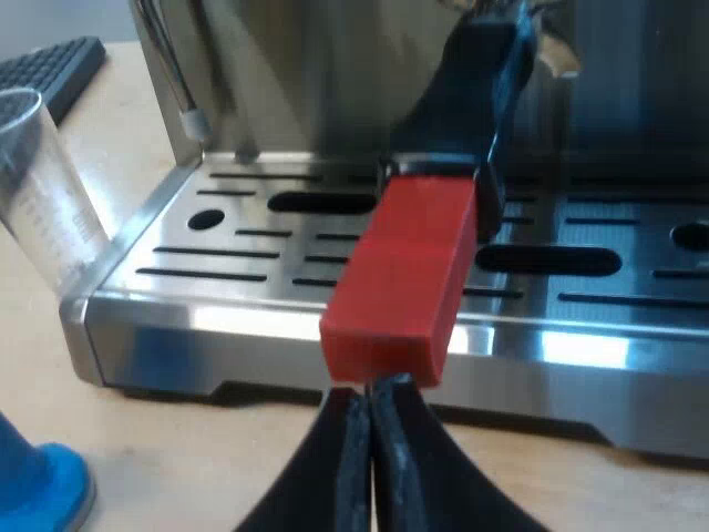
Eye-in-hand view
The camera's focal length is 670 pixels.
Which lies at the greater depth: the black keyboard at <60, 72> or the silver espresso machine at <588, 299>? The black keyboard is the more distant one.
